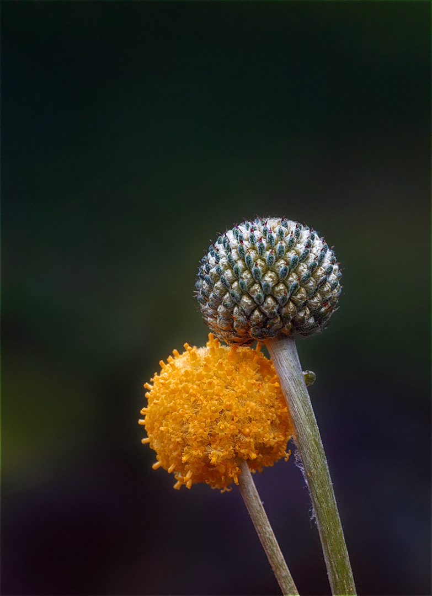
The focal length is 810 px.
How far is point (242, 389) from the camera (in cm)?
7.4
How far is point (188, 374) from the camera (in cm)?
7.6
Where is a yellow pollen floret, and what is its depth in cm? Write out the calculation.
Location: (216, 414)
Endpoints: (149, 445), (278, 384)
Size in pixels = √((278 - 149)² + (445 - 384)²) = 143 px
Real size ≈ 1.3 cm
Depth = focal length · real size / size in pixels = 810 · 1.3 / 143 = 7.4 cm
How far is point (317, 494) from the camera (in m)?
0.071
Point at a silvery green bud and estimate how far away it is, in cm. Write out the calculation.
Location: (268, 282)
Endpoints: (196, 296), (338, 266)
Size in pixels = √((338 - 196)² + (296 - 266)²) = 145 px
Real size ≈ 1.3 cm
Depth = focal length · real size / size in pixels = 810 · 1.3 / 145 = 7.3 cm
